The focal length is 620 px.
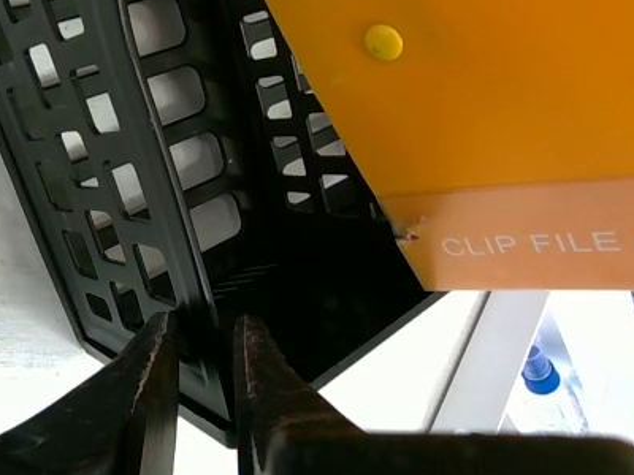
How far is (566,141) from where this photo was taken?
0.432 feet

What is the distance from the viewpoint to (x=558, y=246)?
0.15m

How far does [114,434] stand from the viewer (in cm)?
7.4

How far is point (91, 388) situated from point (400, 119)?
0.304ft

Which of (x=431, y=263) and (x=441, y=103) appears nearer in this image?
(x=441, y=103)

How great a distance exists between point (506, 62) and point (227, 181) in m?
0.13

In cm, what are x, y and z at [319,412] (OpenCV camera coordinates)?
(0.0, 2.5, 8.7)

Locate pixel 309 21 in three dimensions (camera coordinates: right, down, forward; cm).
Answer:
(-0.2, -4.8, 14.1)

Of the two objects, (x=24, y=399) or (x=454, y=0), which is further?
(x=24, y=399)

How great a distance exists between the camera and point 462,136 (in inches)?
5.62

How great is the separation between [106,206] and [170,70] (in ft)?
0.27

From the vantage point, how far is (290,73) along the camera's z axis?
0.23m

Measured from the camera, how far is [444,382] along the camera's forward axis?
394 millimetres

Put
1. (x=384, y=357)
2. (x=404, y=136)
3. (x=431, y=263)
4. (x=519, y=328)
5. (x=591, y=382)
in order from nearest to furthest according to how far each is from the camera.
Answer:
(x=404, y=136) → (x=431, y=263) → (x=384, y=357) → (x=519, y=328) → (x=591, y=382)

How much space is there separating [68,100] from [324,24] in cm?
6.4

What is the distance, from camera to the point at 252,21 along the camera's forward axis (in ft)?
0.77

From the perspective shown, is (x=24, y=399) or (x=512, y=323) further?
(x=512, y=323)

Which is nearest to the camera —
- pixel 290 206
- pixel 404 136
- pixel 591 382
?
pixel 404 136

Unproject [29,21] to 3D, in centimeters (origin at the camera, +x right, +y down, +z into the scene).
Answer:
(-7.0, -5.3, 14.5)

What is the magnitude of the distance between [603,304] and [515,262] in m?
0.45

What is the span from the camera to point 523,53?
4.87 inches

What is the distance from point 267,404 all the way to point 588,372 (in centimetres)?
57.0

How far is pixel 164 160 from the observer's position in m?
0.13
